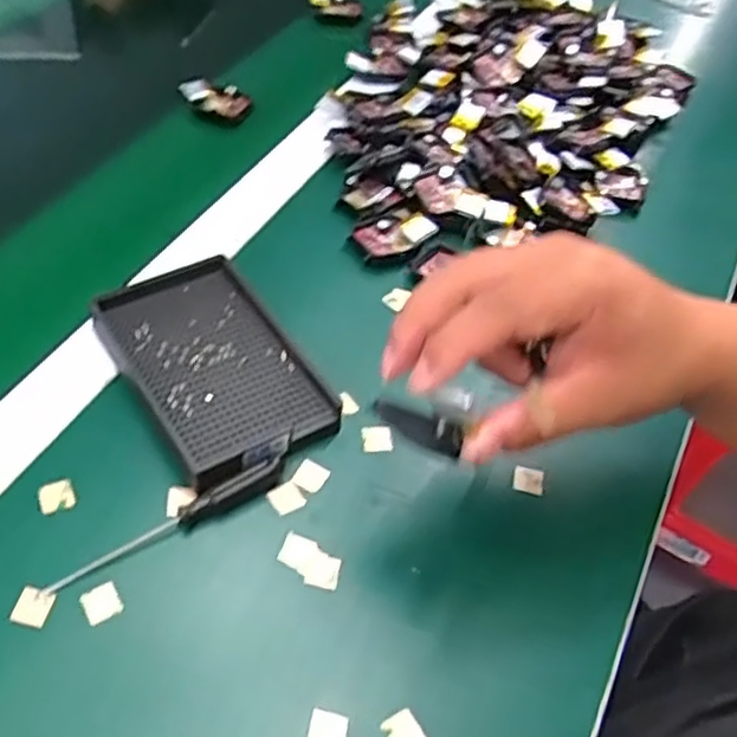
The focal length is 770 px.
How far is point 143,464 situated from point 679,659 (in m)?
0.315

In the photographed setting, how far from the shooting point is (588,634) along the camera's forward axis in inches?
14.77

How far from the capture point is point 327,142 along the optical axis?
59.8 cm

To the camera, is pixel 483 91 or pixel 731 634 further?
pixel 483 91

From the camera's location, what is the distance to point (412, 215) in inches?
21.19

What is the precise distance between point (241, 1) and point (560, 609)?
1.398 metres

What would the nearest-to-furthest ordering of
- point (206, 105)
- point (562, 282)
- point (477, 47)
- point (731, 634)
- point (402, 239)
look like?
point (562, 282), point (731, 634), point (402, 239), point (206, 105), point (477, 47)

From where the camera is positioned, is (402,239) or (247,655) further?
(402,239)

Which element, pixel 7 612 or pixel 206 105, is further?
pixel 206 105

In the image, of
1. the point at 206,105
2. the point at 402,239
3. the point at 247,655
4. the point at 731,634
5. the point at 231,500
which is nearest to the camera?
the point at 247,655

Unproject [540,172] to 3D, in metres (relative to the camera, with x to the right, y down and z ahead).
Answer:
(0.122, -0.141, 0.575)

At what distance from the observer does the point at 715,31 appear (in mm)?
817

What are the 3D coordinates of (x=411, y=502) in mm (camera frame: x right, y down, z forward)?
(21, 70, 404)

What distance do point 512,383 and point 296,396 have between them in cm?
12.1

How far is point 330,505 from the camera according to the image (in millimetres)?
396

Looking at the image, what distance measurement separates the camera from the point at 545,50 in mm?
668

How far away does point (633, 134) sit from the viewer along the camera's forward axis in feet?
2.083

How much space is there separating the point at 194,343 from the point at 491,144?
0.921ft

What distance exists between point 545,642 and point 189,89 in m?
0.490

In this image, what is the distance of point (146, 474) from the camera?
0.393 meters

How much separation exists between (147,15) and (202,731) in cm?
135.1

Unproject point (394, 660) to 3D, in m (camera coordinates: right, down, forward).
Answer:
(0.011, 0.134, 0.349)

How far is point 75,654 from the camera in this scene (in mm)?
327
